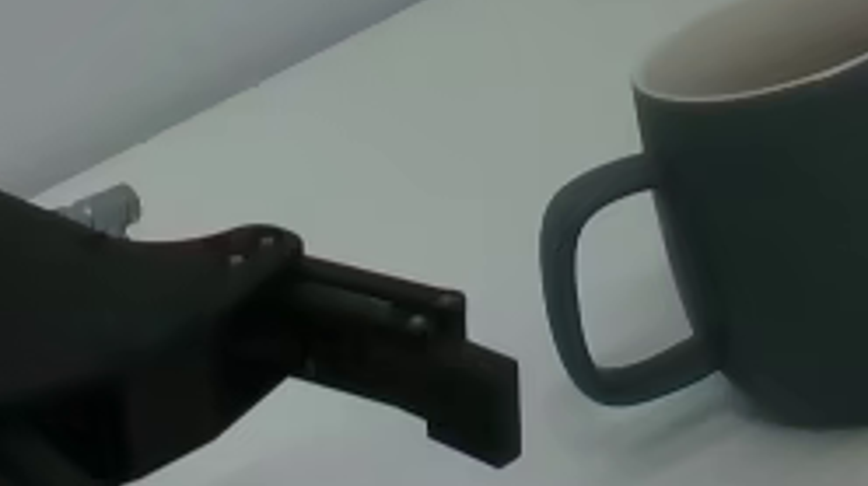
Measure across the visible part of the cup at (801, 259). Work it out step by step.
True size ≈ 11.2 cm
Opposite edges: (717, 7), (857, 425)
Size in the image = √((857 − 717)² + (425 − 7)²) = 441 px
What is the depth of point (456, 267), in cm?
65.9
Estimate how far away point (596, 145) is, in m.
0.715
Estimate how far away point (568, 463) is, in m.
0.521
